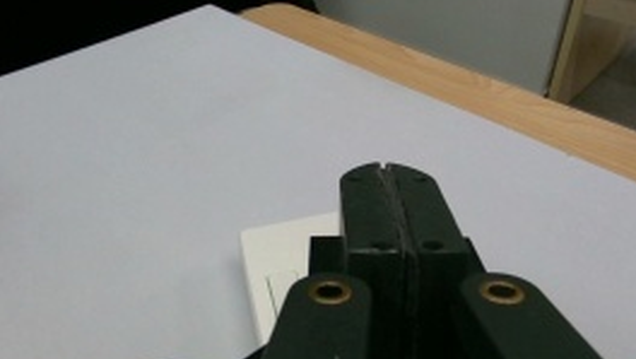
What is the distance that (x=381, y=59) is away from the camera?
0.509m

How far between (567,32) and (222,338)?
4.554 feet

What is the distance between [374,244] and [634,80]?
74.82 inches

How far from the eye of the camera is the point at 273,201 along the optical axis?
318mm

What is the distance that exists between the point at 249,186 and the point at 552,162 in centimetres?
20.0

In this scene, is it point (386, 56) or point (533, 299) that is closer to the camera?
point (533, 299)

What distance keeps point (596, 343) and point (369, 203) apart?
19.8 cm

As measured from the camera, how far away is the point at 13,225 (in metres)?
0.308

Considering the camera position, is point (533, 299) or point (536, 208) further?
point (536, 208)

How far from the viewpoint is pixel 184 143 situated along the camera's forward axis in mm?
369

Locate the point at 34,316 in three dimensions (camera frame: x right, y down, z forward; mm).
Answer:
(-137, 66, 257)

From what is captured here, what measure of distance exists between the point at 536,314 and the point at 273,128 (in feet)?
1.069

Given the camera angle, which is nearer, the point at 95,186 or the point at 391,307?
the point at 391,307

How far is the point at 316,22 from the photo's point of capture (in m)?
0.581

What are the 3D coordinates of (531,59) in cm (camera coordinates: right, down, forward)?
(59.9, -33.8, 144.1)

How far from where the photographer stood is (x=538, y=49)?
1414 mm

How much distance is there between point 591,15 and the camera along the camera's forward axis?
4.234 ft

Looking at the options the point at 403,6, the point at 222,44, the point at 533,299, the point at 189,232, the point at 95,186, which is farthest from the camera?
the point at 403,6

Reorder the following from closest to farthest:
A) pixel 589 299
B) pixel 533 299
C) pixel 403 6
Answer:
pixel 533 299 < pixel 589 299 < pixel 403 6

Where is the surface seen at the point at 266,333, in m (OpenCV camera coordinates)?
(-0.021, 0.064, 0.218)

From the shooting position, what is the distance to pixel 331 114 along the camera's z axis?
393mm

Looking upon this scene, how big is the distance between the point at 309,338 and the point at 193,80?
403 mm

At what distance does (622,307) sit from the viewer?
251 millimetres
